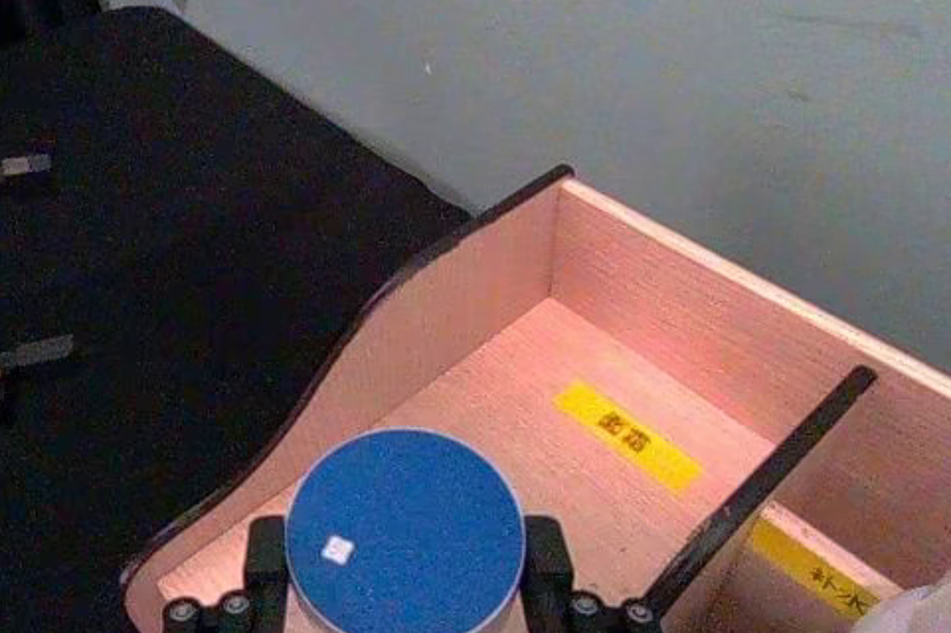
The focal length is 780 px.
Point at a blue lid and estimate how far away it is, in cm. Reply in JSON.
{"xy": [402, 537], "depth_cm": 15.2}
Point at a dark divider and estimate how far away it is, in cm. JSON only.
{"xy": [760, 485], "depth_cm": 18.0}
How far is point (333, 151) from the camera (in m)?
0.53
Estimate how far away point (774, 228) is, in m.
0.30
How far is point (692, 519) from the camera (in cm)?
22.7
